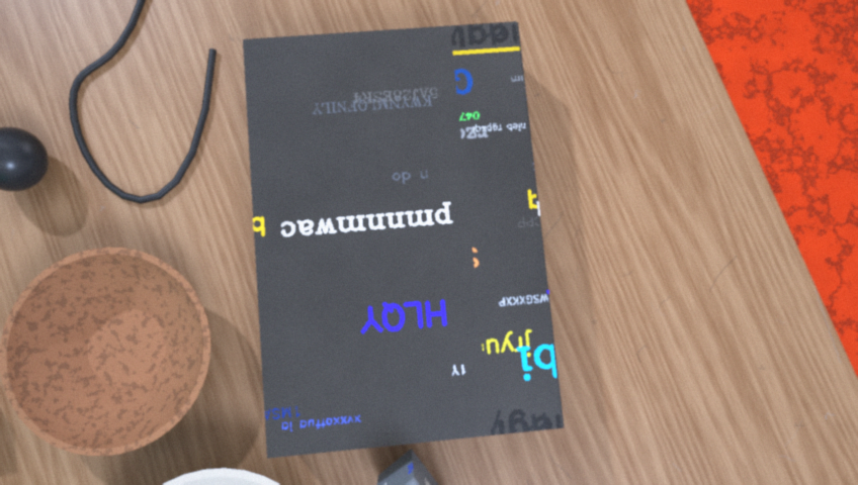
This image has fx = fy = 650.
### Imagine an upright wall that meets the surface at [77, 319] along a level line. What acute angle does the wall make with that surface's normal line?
37°

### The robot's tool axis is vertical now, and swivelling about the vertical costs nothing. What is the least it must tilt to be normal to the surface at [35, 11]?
0°

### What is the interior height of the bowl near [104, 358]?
21 mm

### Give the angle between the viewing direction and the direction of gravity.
8°

